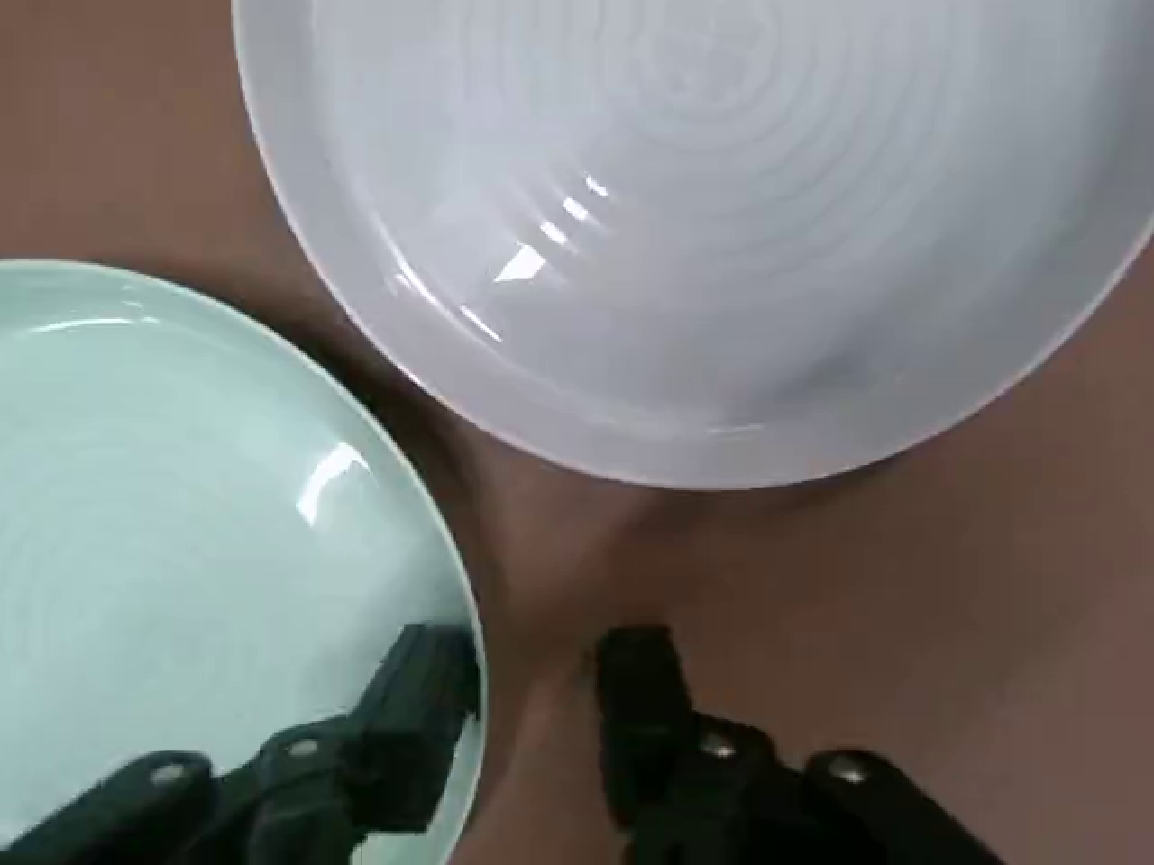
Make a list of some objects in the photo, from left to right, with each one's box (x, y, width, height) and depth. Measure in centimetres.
1. light green plate: [0, 261, 485, 604], 17.0 cm
2. white plate: [234, 0, 920, 487], 15.3 cm

